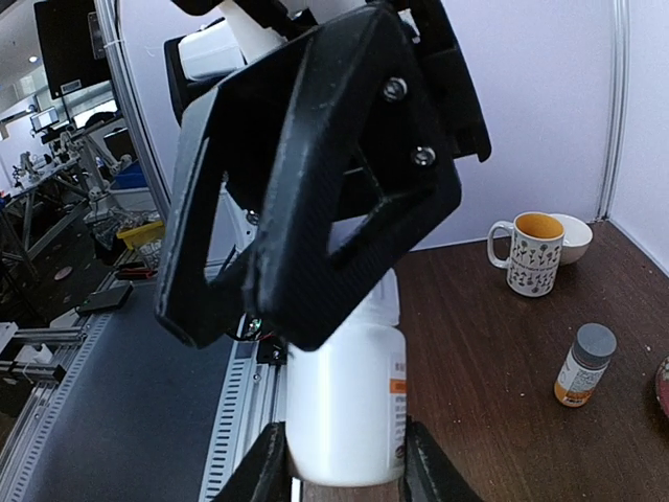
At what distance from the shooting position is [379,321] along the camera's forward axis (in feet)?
0.28

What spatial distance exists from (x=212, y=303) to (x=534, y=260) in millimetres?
527

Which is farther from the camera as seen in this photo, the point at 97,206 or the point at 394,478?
the point at 97,206

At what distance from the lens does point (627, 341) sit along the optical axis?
16.11 inches

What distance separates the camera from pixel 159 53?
538mm

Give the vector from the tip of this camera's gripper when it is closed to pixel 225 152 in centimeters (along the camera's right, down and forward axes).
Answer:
(-3.8, -8.5, 1.3)

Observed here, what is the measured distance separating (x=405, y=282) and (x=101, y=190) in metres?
1.06

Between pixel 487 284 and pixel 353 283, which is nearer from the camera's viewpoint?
pixel 353 283

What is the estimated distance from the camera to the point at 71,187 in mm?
3303

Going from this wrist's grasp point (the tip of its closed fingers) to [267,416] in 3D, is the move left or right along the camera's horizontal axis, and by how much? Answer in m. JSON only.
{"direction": "left", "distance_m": 0.099}

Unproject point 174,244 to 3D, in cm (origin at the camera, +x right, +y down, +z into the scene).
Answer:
(-4.1, -0.1, 8.1)

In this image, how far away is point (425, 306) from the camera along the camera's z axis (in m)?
0.57

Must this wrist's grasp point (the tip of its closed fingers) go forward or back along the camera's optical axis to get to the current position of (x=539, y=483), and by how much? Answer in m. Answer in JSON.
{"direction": "forward", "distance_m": 0.199}

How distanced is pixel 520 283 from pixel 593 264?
20.3 cm

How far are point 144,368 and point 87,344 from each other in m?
0.20

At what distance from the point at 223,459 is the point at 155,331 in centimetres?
33.0

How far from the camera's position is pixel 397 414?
0.258 feet

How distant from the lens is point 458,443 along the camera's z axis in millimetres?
362

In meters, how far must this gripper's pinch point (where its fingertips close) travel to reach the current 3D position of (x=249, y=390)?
0.43

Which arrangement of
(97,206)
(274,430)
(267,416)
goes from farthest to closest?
(97,206)
(267,416)
(274,430)

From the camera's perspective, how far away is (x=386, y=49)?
0.229 feet

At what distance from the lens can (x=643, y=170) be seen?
1.833ft

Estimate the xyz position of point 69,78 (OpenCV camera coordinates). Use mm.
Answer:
(-577, -362, 543)

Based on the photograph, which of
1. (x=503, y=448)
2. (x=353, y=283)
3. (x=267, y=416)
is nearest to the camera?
(x=353, y=283)

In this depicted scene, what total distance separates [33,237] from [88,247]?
3.157 ft

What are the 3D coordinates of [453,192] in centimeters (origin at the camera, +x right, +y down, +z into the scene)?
(3.2, -1.5, 9.5)

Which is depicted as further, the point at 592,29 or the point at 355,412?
the point at 592,29
